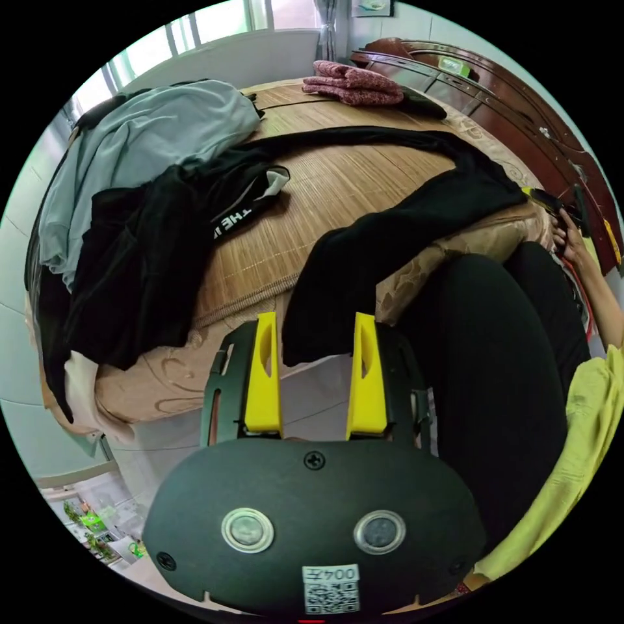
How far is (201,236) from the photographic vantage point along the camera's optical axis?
0.647 ft

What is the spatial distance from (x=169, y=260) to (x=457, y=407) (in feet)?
1.35

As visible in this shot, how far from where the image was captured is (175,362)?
0.655ft

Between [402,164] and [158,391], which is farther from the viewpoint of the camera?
[402,164]

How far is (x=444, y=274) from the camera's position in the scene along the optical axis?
23.0 centimetres

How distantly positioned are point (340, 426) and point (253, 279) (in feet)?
2.28

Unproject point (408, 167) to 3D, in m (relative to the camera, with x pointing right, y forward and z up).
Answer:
(0.200, 0.278, 0.317)

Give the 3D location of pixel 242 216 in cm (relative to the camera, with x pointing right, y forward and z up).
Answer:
(-10.0, 22.4, 14.3)

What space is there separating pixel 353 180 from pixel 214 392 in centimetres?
34.5

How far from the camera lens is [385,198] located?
0.799 ft

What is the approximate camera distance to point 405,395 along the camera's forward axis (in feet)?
0.23

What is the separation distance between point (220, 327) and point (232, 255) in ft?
0.32

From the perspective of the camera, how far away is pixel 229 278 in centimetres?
21.2

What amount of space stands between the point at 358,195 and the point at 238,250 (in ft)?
0.65

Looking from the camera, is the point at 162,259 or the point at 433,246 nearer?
the point at 162,259

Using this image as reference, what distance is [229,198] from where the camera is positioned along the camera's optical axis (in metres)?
0.22

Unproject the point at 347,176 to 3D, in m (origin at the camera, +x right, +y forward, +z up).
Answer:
(0.059, 0.262, 0.246)

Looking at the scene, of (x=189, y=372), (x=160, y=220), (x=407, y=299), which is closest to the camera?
(x=160, y=220)

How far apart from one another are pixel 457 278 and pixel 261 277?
26.4 centimetres

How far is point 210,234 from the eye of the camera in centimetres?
21.3

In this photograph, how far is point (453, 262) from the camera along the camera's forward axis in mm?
227

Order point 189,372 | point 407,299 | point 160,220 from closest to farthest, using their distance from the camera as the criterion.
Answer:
point 160,220
point 189,372
point 407,299
